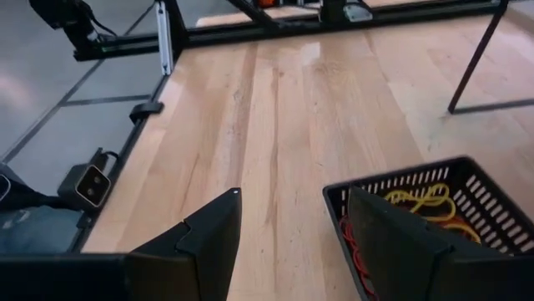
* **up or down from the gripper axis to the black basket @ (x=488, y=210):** down
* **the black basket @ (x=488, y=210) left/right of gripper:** right
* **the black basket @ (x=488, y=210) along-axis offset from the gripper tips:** 119 millimeters
